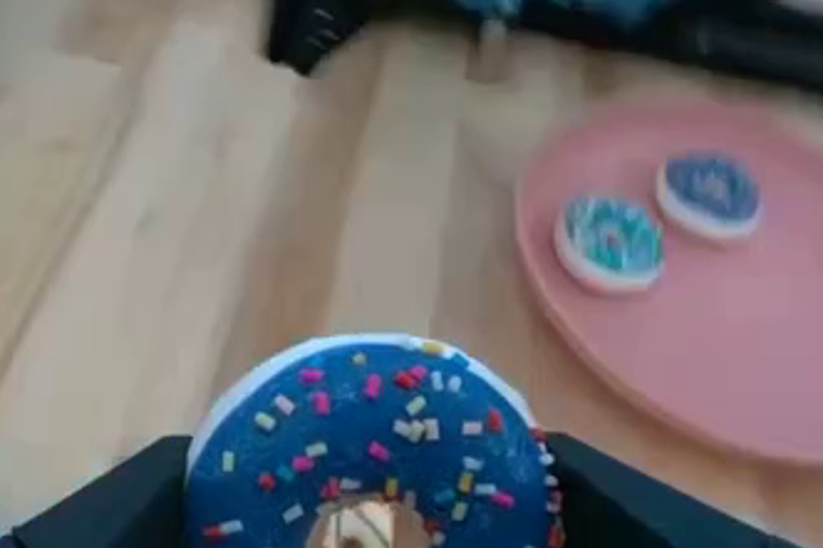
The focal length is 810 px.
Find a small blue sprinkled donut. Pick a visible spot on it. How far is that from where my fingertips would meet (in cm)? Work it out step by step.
Where the fingertips would meet: at (370, 477), depth ≈ 11.0 cm
Small blue sprinkled donut: at (370, 425), depth ≈ 9.2 cm
Forward = object depth − fingertip depth = 9.2 − 11.0 = -1.8 cm
Right of the fingertips ≈ -0.2 cm
Down from the fingertips ≈ -0.9 cm
Distance = √(forward² + right² + down²) = √((-1.8)² + (-0.2)² + (-0.9)²) = 2.0 cm
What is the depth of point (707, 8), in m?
0.431
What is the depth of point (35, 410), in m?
0.295
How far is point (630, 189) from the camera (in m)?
0.377
